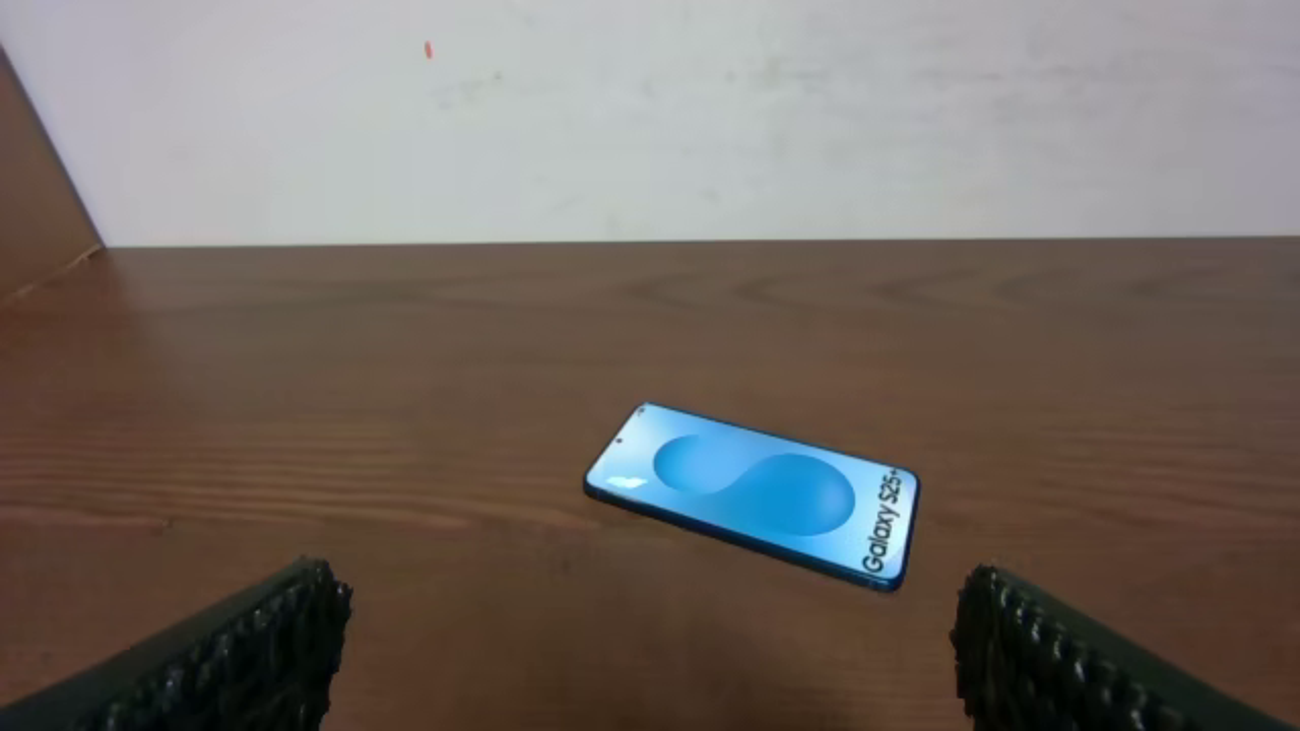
How long does the phone measure from end to end, in inches? Number only. -> 6.1
